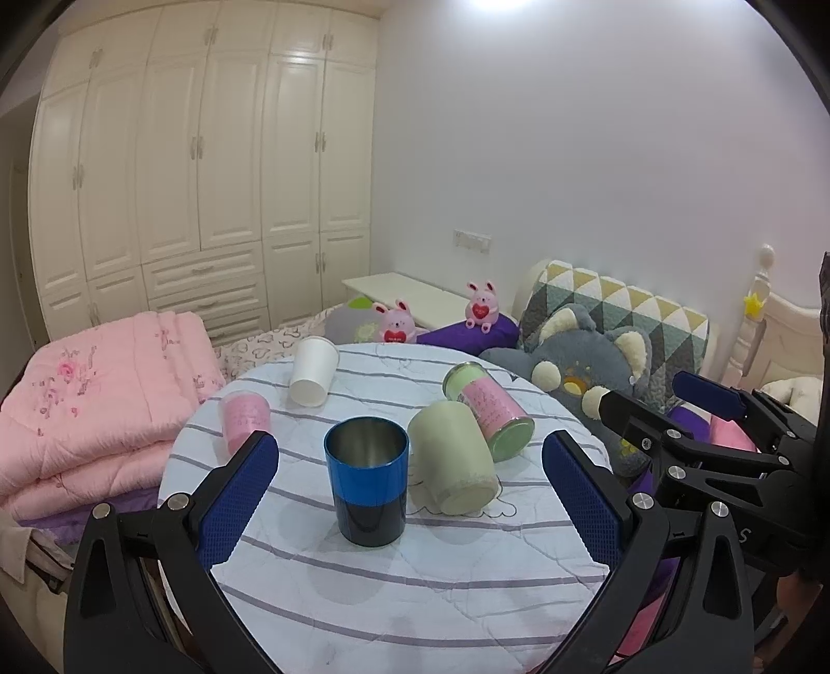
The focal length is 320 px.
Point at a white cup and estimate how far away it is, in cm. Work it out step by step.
Location: (315, 359)
Edges: (293, 365), (332, 378)
Span in pixels = √((332 - 293)² + (378 - 365)²) = 41 px
Actual span ≈ 5.9 cm
Distance from the camera = focal length · actual span / span in pixels = 320 · 5.9 / 41 = 46.0 cm
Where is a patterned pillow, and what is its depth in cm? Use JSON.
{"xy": [678, 331], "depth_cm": 71.3}
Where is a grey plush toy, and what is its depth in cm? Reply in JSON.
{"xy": [577, 363], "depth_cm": 82.5}
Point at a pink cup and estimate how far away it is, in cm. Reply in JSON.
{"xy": [246, 412], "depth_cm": 32.7}
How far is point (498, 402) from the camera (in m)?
0.36
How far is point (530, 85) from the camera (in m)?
0.98
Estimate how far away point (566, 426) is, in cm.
40.5
